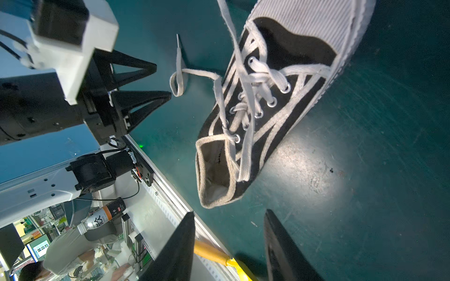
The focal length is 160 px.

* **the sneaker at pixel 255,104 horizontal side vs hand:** Right
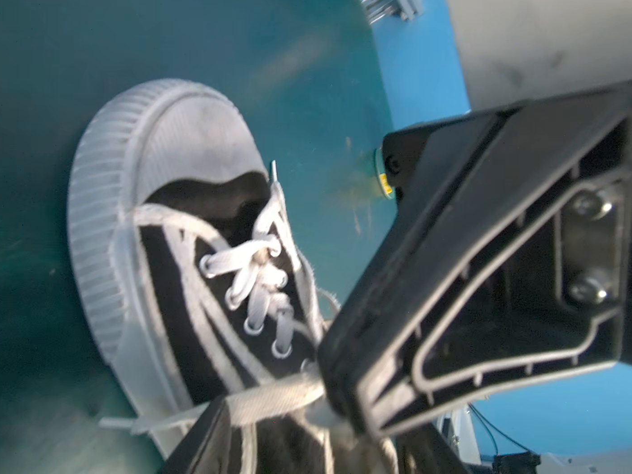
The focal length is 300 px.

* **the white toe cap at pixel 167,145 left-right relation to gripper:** Left
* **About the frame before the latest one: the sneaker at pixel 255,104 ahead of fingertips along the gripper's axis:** 0.071 m
